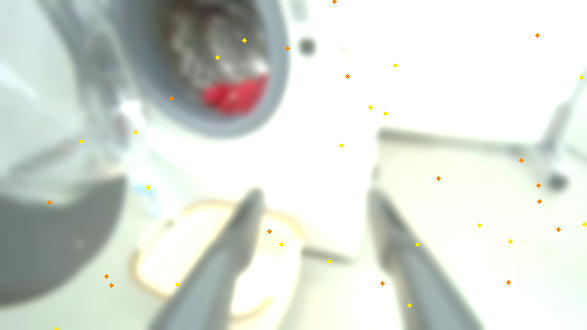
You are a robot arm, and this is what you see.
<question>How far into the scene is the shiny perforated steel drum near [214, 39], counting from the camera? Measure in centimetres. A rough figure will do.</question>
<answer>Roughly 82 centimetres</answer>
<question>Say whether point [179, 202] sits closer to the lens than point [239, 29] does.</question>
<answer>Yep</answer>
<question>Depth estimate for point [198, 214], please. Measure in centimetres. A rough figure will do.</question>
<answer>Roughly 58 centimetres</answer>
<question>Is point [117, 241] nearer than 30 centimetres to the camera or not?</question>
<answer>Nope</answer>
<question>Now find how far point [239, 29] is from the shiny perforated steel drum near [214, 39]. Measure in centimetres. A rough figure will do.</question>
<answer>Roughly 9 centimetres</answer>
